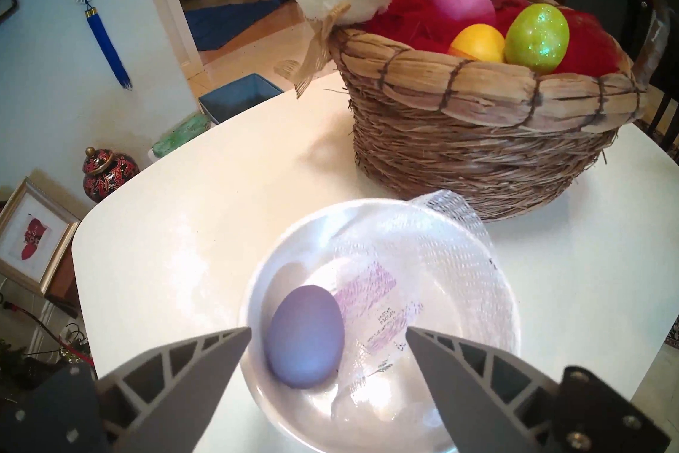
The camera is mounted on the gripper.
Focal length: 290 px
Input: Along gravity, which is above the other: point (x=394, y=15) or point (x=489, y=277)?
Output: Point (x=394, y=15).
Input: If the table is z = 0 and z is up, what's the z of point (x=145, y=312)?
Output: 0.0 cm.
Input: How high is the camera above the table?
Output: 18.7 cm.
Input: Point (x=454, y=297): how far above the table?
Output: 3.6 cm.
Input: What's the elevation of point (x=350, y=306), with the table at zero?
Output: 2.0 cm.
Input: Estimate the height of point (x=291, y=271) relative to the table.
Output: 3.6 cm.
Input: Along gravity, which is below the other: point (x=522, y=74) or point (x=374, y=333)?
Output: Point (x=374, y=333).
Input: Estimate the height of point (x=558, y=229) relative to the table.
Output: 0.0 cm.
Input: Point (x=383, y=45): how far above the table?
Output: 12.3 cm.
